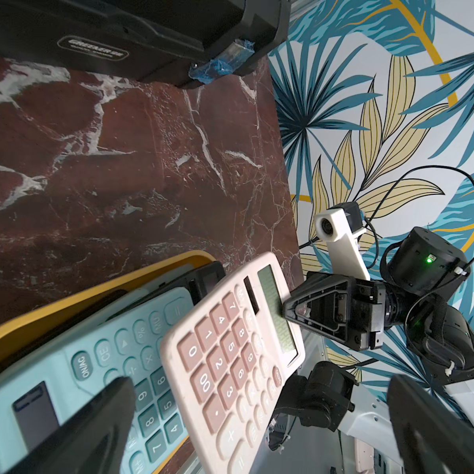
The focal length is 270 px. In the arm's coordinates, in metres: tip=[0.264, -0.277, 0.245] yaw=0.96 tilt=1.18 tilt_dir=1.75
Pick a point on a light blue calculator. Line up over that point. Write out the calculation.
Light blue calculator: pixel (41, 390)
Where the gripper would land: (60, 353)
Offset right in the image ≈ -0.008 m
Offset up in the image ≈ -0.019 m
Image right, in the arm's axes = (cos(yaw), sin(yaw)) = (cos(0.96), sin(0.96)) = (0.574, 0.819)
Image up, in the arm's axes = (-sin(yaw), cos(yaw)) = (-0.819, 0.574)
Move = offset right × image right + offset up × image up = -0.008 × (0.574, 0.819) + (-0.019) × (-0.819, 0.574) = (0.011, -0.017) m
New position = tip + move = (0.264, -0.277) + (0.011, -0.017) = (0.275, -0.294) m
Length of the move = √(0.011² + (-0.017)²) = 0.02025 m
Lined up before moving (within 0.02 m)? 0.02025 ≥ 0.02, so no
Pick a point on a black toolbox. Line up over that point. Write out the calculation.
Black toolbox: pixel (141, 40)
Where the gripper would land: (60, 353)
Offset right in the image ≈ 0.012 m
Offset up in the image ≈ 0.228 m
Image right, in the arm's axes = (cos(yaw), sin(yaw)) = (cos(0.96), sin(0.96)) = (0.574, 0.819)
Image up, in the arm's axes = (-sin(yaw), cos(yaw)) = (-0.819, 0.574)
Move = offset right × image right + offset up × image up = 0.012 × (0.574, 0.819) + 0.228 × (-0.819, 0.574) = (-0.180, 0.141) m
New position = tip + move = (0.264, -0.277) + (-0.180, 0.141) = (0.084, -0.136) m
Length of the move = √((-0.180)² + 0.141²) = 0.229 m
Lined up before moving (within 0.02 m)? 0.229 ≥ 0.02, so no
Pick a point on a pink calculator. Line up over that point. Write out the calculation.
Pink calculator: pixel (233, 351)
Where the gripper would land: (60, 353)
Offset right in the image ≈ 0.081 m
Offset up in the image ≈ -0.003 m
Image right, in the arm's axes = (cos(yaw), sin(yaw)) = (cos(0.96), sin(0.96)) = (0.574, 0.819)
Image up, in the arm's axes = (-sin(yaw), cos(yaw)) = (-0.819, 0.574)
Move = offset right × image right + offset up × image up = 0.081 × (0.574, 0.819) + (-0.003) × (-0.819, 0.574) = (0.049, 0.065) m
New position = tip + move = (0.264, -0.277) + (0.049, 0.065) = (0.313, -0.212) m
Length of the move = √(0.049² + 0.065²) = 0.081 m
Lined up before moving (within 0.02 m)? 0.081 ≥ 0.02, so no
